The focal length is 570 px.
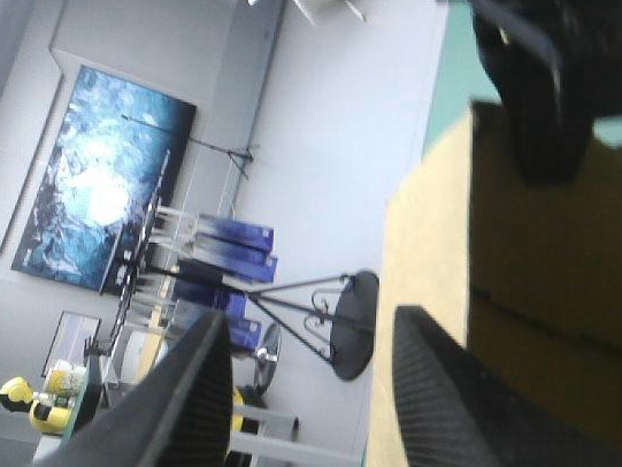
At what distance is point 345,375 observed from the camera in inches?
108.30

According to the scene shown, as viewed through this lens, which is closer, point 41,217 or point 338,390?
point 338,390

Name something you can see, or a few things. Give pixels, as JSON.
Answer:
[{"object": "brown wall", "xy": [538, 252]}]

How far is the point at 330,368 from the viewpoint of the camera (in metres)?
2.977

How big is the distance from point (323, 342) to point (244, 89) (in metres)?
3.759

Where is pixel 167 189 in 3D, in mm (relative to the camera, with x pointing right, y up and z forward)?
(-1469, 454, 5778)

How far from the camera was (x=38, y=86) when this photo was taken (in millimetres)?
5648

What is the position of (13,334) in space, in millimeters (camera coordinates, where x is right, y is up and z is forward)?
(-2563, -862, 4966)

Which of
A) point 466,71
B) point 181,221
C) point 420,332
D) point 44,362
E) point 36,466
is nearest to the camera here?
point 36,466

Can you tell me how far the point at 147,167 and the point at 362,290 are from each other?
373.5cm

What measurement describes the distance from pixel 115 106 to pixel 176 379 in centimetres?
626.3

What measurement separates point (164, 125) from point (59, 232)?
152.7cm

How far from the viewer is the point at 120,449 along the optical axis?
7.2 centimetres

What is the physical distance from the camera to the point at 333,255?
3.216m

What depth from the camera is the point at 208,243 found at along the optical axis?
2484 millimetres

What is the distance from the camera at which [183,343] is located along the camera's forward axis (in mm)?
101

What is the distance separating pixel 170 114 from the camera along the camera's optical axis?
19.771 feet
